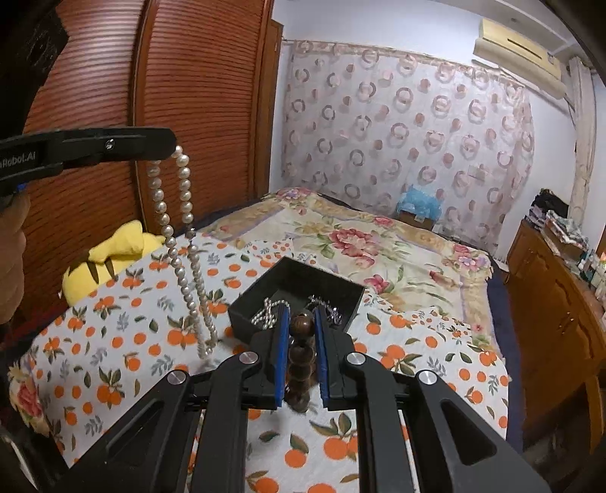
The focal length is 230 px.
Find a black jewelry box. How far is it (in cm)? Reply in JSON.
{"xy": [291, 281], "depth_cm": 35.1}
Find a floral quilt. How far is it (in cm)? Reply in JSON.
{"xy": [415, 269], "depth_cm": 96.0}
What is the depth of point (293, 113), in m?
1.945
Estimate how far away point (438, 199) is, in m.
1.712
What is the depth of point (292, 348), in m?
0.114
